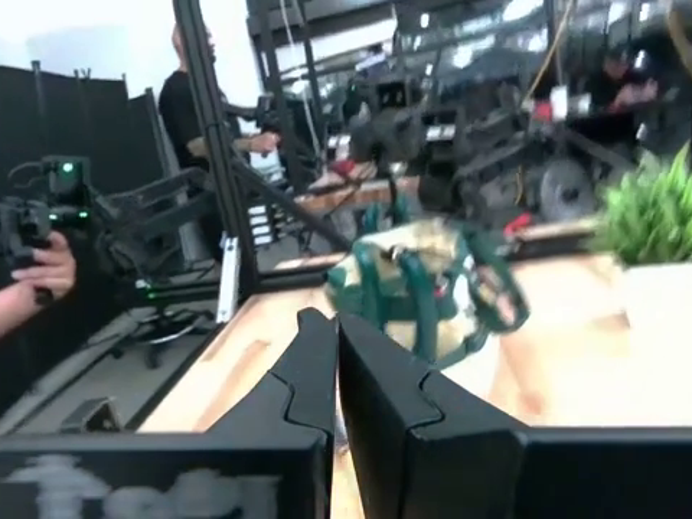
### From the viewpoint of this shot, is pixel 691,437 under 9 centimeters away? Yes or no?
yes

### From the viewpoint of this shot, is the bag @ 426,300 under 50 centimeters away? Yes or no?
yes

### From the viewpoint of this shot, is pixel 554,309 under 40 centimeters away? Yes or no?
no

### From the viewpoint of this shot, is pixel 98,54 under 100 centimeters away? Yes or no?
no

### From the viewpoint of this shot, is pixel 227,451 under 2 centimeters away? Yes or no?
no

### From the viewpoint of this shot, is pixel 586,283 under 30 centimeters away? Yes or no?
no

